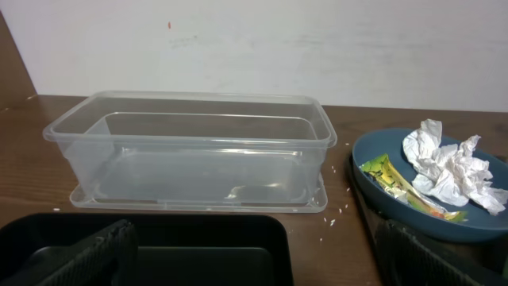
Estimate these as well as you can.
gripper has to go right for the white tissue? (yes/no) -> Yes
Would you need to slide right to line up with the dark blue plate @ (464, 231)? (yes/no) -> Yes
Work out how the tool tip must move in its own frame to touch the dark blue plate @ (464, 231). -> 8.2in to the right, 4.7in down and 4.7in forward
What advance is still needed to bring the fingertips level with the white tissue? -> Around 8.8in
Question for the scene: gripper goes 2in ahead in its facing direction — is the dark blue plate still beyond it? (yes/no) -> Yes
